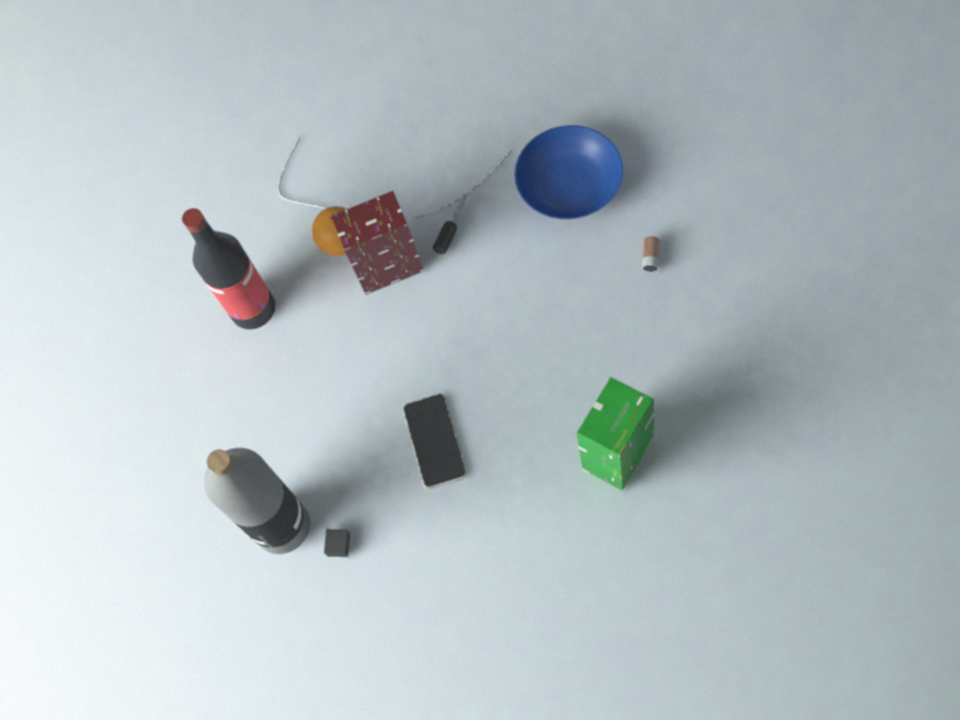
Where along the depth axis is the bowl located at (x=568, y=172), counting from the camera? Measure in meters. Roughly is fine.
2.1
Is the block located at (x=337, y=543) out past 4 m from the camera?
No.
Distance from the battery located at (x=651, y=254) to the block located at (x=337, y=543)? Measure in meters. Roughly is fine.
0.6
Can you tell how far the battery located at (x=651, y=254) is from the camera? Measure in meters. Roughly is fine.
2.0
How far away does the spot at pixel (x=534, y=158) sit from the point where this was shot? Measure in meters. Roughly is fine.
2.1
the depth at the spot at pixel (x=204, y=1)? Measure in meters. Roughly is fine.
2.3
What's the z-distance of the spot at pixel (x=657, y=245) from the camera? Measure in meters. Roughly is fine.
2.0
